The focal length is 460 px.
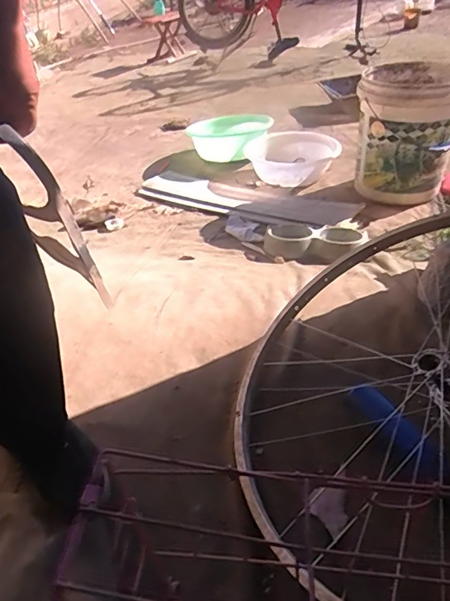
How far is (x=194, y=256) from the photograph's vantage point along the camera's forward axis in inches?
49.59

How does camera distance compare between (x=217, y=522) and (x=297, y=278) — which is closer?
(x=217, y=522)

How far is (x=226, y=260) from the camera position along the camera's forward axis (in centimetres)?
122.5

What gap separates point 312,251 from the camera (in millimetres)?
1227

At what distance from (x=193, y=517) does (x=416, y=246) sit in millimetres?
892

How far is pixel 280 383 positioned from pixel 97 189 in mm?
1273

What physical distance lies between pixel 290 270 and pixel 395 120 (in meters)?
0.573

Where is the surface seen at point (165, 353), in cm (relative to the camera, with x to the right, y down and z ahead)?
(-11.4, 9.8, 87.5)

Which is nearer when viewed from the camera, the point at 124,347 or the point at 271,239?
the point at 124,347

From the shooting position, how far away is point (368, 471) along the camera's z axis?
64.1cm

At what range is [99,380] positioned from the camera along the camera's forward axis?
830mm

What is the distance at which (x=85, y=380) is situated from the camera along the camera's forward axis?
832 millimetres

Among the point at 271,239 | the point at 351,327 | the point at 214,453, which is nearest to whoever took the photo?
the point at 214,453

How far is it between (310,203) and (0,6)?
3.827ft

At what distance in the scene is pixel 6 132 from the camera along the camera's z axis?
19.52 inches

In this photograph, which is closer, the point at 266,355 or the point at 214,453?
the point at 214,453

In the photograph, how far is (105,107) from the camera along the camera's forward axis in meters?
2.573

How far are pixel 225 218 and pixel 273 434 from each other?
2.819 feet

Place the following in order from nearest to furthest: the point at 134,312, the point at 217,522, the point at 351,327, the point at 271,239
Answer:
1. the point at 217,522
2. the point at 351,327
3. the point at 134,312
4. the point at 271,239

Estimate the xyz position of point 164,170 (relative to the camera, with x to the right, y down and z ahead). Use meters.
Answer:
(-0.243, -0.521, 1.815)

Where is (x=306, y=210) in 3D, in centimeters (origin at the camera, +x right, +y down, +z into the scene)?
(24.8, -27.8, 144.2)

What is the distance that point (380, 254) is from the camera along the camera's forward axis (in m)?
1.195

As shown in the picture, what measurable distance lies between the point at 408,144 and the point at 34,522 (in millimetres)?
1269
